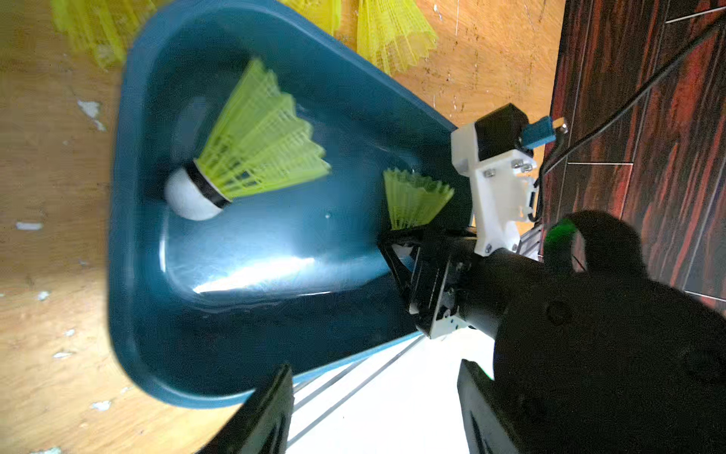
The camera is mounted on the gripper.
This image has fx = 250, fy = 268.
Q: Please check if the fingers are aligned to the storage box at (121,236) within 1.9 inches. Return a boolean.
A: False
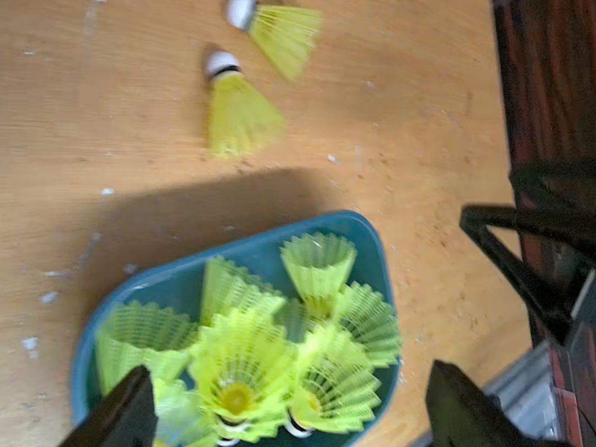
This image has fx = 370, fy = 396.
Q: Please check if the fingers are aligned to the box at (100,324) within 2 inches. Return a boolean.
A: False
